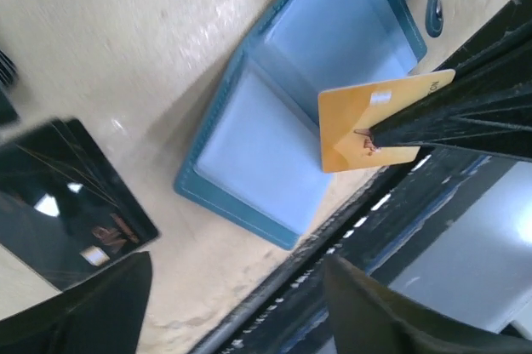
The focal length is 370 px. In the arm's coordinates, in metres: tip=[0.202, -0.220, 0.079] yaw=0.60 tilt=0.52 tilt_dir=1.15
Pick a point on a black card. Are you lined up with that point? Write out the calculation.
Black card: at (42, 192)
Going straight down, the gripper lands at: (192, 193)
Gap right in the image: about -0.067 m
Gap up in the image: about 0.011 m
Image right, in the arm's axes = (cos(yaw), sin(yaw)) = (cos(0.60), sin(0.60)) = (0.825, 0.565)
Image up, in the arm's axes = (-sin(yaw), cos(yaw)) = (-0.565, 0.825)
Move = gap right * image right + gap up * image up = -0.067 * (0.825, 0.565) + 0.011 * (-0.565, 0.825) = (-0.061, -0.029) m
New position = tip + move = (0.202, -0.220) + (-0.061, -0.029) = (0.141, -0.249) m
Distance to move = sqrt((-0.061)^2 + (-0.029)^2) = 0.068 m
Lined up (within 0.02 m)? 0.068 >= 0.02, so no
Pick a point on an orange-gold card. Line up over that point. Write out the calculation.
Orange-gold card: at (356, 105)
Going straight down, the gripper lands at: (192, 193)
Gap right in the image: about 0.066 m
Gap up in the image: about 0.049 m
Image right, in the arm's axes = (cos(yaw), sin(yaw)) = (cos(0.60), sin(0.60)) = (0.825, 0.565)
Image up, in the arm's axes = (-sin(yaw), cos(yaw)) = (-0.565, 0.825)
Move = gap right * image right + gap up * image up = 0.066 * (0.825, 0.565) + 0.049 * (-0.565, 0.825) = (0.027, 0.078) m
New position = tip + move = (0.202, -0.220) + (0.027, 0.078) = (0.229, -0.142) m
Distance to move = sqrt(0.027^2 + 0.078^2) = 0.083 m
Already lined up (within 0.02 m)? 0.083 >= 0.02, so no
